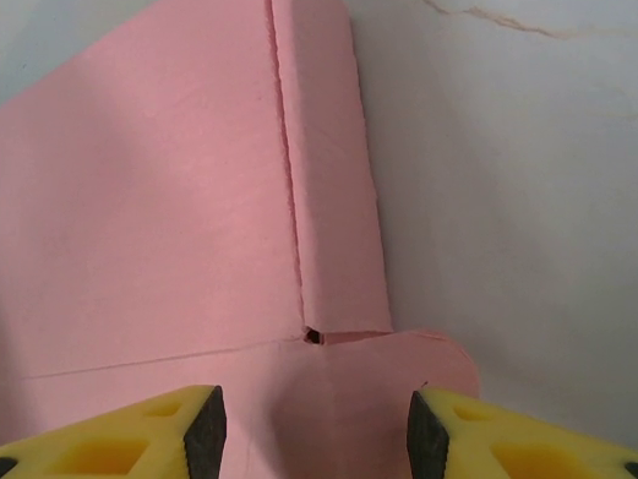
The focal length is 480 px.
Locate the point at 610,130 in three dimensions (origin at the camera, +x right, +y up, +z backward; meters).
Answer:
(0.068, 0.025, -0.112)

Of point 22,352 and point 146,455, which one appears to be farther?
point 22,352

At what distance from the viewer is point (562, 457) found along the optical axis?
0.222ft

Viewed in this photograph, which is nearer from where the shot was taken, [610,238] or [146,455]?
[146,455]

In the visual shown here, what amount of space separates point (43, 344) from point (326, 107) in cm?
11.0

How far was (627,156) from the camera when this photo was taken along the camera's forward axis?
0.360 feet

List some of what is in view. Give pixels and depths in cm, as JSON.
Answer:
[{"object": "narrow side panel", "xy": [331, 163], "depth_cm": 11.4}]

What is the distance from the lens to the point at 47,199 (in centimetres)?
15.1

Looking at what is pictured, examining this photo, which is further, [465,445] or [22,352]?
[22,352]

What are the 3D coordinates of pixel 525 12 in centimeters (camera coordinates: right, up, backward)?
(5.4, 5.9, -12.5)

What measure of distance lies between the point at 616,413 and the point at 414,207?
67mm

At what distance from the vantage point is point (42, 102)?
0.519ft

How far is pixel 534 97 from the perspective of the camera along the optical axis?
121 mm

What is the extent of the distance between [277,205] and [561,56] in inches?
3.17

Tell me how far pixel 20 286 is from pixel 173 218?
0.071m

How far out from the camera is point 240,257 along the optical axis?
0.108m

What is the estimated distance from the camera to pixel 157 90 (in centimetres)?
13.0

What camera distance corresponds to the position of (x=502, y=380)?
0.117 meters
